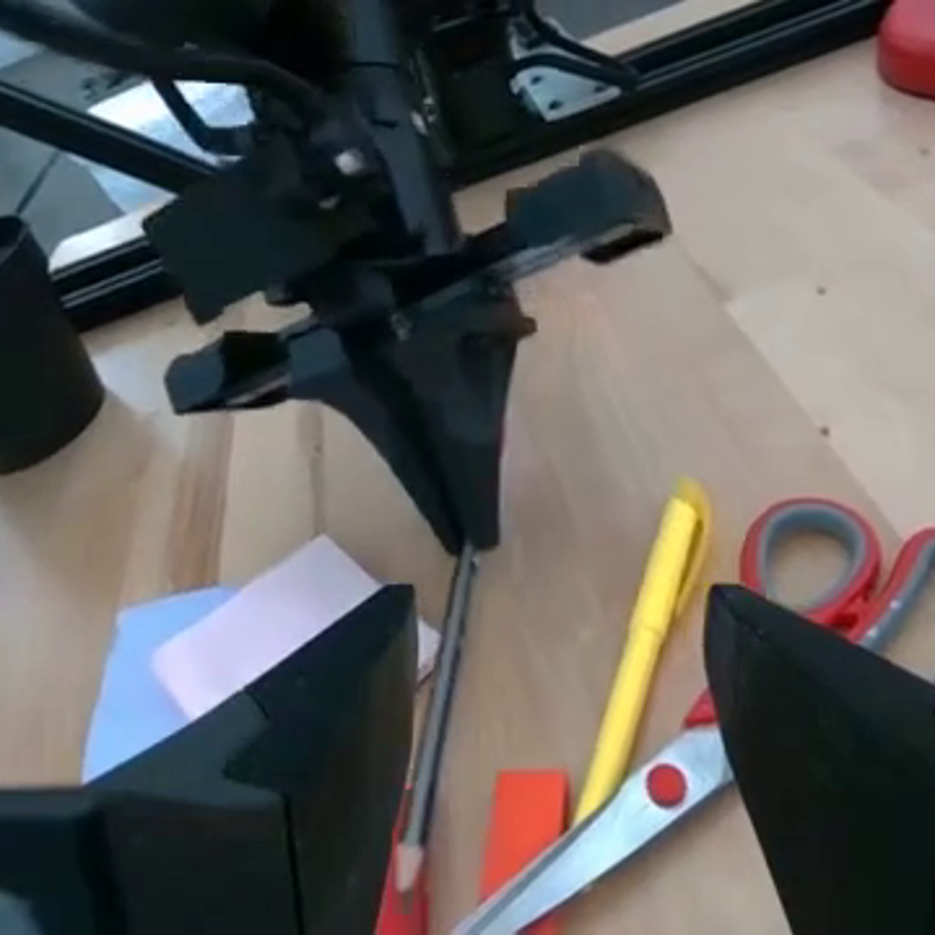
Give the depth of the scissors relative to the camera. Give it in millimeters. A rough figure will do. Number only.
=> 234
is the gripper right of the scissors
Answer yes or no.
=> No.
